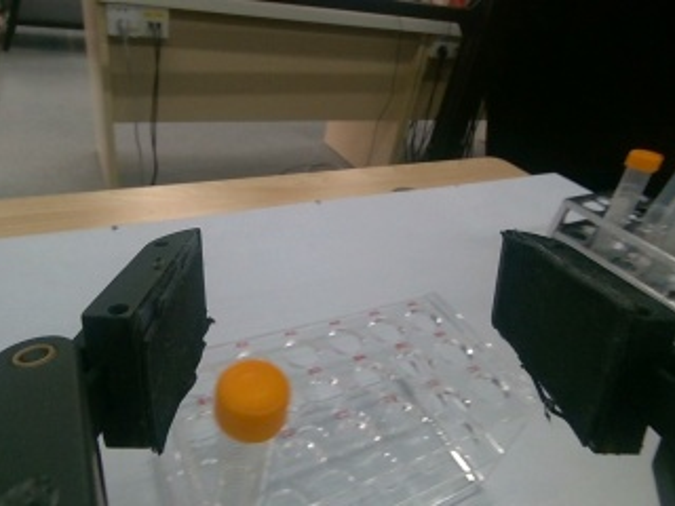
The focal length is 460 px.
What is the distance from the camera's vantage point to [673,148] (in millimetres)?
1074

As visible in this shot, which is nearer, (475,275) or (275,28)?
(475,275)

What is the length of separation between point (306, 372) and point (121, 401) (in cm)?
13.3

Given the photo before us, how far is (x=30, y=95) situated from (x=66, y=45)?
4.285 feet

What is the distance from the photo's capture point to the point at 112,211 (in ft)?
1.38

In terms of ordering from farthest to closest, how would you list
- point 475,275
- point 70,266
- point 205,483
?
point 475,275 > point 70,266 > point 205,483

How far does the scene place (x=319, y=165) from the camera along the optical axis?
223.9cm

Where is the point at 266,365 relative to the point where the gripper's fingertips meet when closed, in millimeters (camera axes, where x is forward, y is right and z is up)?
(14, -22, -25)

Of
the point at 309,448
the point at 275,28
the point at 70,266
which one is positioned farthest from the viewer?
the point at 275,28

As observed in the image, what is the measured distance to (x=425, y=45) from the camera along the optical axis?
173.2 centimetres

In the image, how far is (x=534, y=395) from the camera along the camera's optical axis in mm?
213

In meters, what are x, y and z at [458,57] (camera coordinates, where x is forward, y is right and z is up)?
(1.508, 0.390, 0.632)

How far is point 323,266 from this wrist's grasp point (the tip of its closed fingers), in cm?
26.9

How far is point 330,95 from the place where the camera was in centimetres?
167.9

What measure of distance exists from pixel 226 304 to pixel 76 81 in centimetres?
303.2

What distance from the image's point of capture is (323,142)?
2.50m

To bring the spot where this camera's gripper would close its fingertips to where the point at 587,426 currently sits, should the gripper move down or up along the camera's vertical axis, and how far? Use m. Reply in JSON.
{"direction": "down", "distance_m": 0.023}

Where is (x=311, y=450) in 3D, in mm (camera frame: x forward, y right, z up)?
(167, -10, -72)

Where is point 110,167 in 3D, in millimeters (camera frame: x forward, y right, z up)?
(1513, -781, 295)

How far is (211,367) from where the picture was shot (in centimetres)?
18.7

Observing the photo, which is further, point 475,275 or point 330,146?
point 330,146

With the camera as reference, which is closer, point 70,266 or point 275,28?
point 70,266

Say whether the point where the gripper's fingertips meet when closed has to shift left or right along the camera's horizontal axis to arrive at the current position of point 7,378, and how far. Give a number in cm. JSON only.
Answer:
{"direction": "left", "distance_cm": 4.6}

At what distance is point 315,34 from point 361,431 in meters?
1.57

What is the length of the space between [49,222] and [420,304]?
1.108 feet

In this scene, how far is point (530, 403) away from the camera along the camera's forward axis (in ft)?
0.69
